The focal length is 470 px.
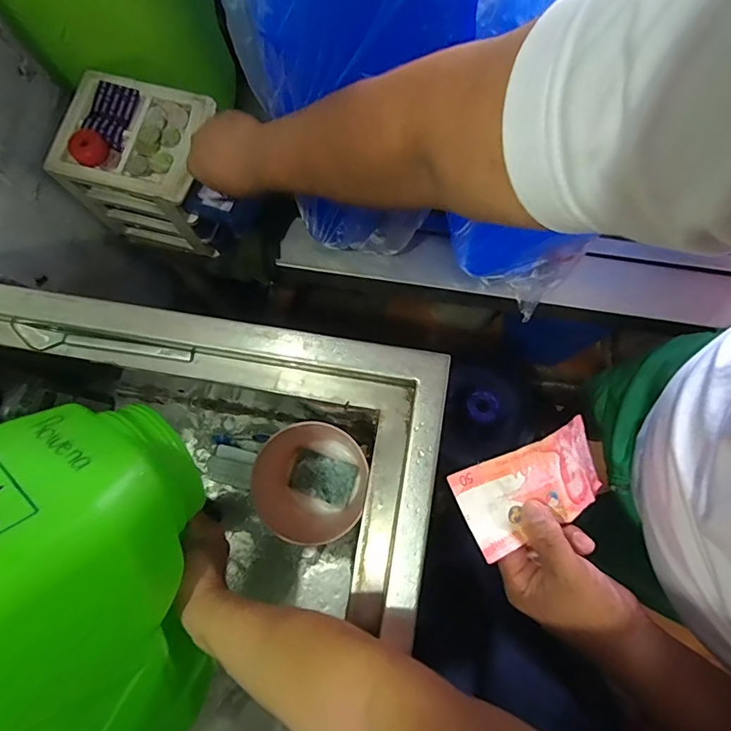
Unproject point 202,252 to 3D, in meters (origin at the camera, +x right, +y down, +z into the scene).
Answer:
(-0.224, -0.154, 0.642)

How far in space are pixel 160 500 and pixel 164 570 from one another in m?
0.063

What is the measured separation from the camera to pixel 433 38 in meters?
0.348

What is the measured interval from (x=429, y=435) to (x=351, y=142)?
21.5 cm

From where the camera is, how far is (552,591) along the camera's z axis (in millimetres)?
328

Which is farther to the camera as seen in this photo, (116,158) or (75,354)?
(116,158)

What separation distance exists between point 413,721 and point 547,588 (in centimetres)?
14.4

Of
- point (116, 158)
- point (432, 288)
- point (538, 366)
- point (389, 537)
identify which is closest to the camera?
point (389, 537)

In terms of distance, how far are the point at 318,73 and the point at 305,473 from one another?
51.4cm

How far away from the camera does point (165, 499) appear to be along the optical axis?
356 millimetres

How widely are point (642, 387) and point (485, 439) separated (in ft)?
1.020

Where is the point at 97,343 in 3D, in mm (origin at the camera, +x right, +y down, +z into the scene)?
(-235, -19, 410)

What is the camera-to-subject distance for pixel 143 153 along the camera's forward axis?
52.4cm

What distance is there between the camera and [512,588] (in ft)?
1.159

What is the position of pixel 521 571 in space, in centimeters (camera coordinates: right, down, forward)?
(11.7, 15.4, 34.9)

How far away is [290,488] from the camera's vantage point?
2.275 ft

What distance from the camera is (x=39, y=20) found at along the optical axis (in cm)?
47.5

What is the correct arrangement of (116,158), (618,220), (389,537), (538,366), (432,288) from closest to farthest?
(618,220)
(389,537)
(116,158)
(432,288)
(538,366)

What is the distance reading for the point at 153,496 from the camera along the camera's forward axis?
344 millimetres

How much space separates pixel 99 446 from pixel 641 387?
2.017 feet

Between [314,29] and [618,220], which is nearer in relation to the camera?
[618,220]

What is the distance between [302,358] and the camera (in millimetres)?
384

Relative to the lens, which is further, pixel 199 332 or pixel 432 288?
pixel 432 288
